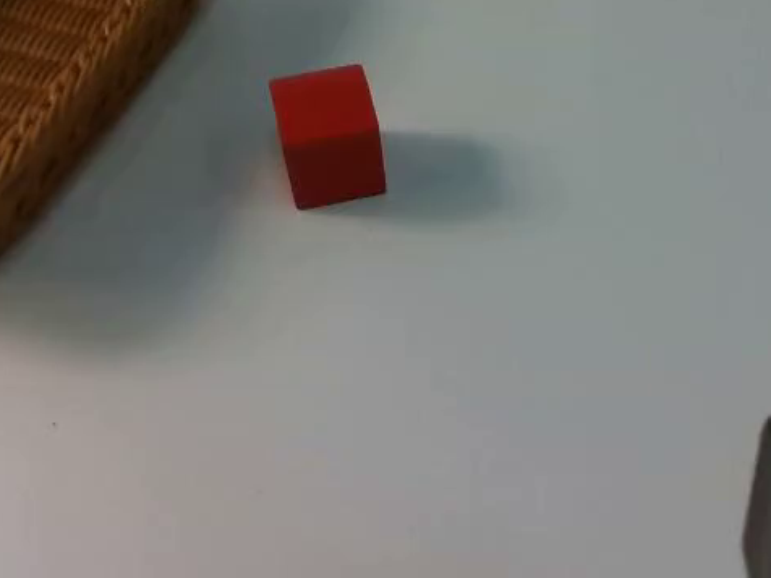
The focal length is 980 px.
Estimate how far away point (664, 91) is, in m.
0.563
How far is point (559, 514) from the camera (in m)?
0.401
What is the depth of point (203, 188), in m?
0.520
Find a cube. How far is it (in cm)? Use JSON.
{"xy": [329, 136], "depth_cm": 47.5}
